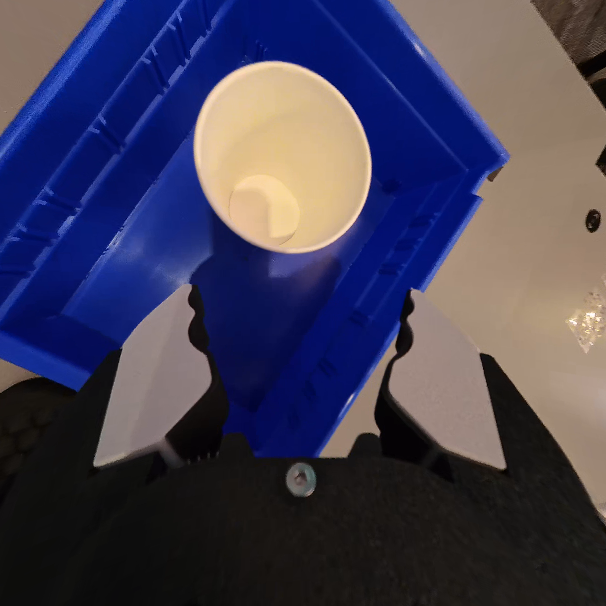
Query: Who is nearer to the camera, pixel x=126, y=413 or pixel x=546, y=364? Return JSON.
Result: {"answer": "pixel x=126, y=413"}
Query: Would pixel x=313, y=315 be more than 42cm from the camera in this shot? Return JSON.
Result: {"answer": false}
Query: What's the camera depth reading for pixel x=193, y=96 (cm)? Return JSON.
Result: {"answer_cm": 18.7}
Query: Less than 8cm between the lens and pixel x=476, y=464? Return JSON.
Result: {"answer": true}
